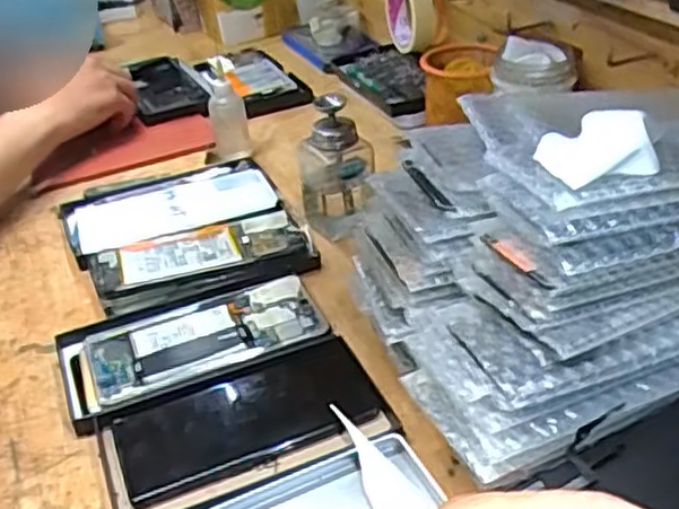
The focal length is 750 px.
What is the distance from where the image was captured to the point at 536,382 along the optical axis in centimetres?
36.7

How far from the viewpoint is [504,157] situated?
0.431 meters

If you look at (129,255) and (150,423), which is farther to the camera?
(129,255)

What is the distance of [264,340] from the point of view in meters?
0.532

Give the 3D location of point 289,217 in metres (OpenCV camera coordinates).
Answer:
(-0.043, -0.033, 0.659)

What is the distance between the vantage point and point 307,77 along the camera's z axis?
960mm

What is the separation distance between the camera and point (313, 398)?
48.3 centimetres

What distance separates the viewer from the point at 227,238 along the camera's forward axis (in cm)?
62.3

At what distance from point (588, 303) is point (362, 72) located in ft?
1.887

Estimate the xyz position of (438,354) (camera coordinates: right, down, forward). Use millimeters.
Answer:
(55, 55, 411)

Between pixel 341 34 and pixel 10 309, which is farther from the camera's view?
pixel 341 34

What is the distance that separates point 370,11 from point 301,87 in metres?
0.188

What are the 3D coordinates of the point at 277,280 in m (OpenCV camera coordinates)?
(-0.047, 0.020, 0.578)

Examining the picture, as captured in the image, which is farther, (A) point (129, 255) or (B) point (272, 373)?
(A) point (129, 255)

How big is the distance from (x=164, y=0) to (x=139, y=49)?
90 millimetres

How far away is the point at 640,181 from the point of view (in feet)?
1.225

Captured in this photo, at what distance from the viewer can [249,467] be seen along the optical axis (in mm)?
454

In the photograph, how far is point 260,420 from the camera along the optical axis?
47.7cm

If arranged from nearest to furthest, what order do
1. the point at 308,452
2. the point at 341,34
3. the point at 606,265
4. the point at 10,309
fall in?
the point at 606,265 < the point at 308,452 < the point at 10,309 < the point at 341,34

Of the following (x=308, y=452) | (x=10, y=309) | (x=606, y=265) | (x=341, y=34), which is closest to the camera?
(x=606, y=265)

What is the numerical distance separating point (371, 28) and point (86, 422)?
0.735m

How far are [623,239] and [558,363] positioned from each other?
7.0 centimetres

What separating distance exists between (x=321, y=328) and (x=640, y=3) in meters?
0.314
